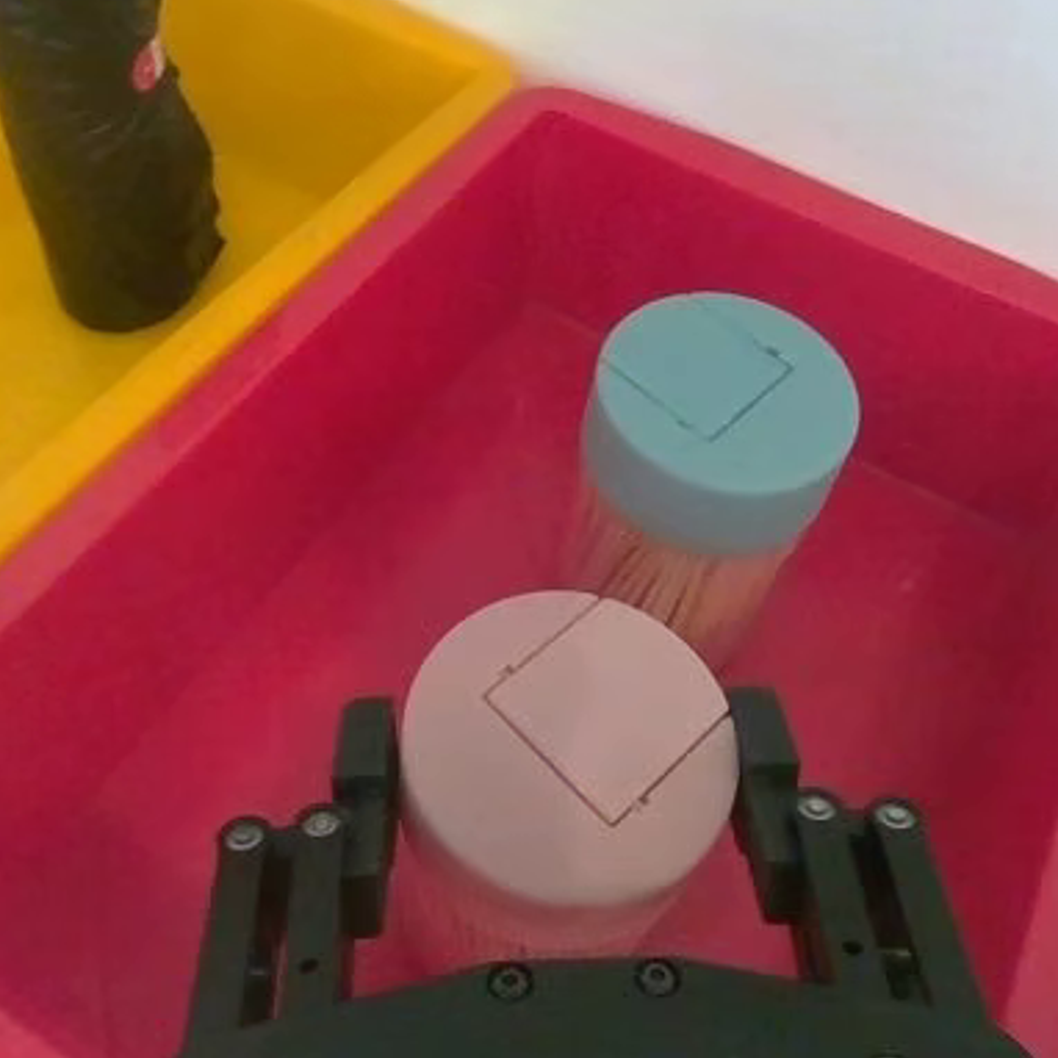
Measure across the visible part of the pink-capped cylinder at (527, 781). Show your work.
Actual span ≈ 4.7 cm
Opposite edges: (402, 781), (735, 781)
Span in the image = 735 - 402 = 333 px
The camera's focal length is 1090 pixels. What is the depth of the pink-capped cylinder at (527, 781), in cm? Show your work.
Distance = focal length · actual span / span in the image = 1090 · 4.7 / 333 = 15.4 cm
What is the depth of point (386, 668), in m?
0.252
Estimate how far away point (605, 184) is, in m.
0.280
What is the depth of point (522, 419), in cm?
29.6
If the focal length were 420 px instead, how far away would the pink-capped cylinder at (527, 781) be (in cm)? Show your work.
Distance = focal length · actual span / span in the image = 420 · 4.7 / 333 = 5.9 cm
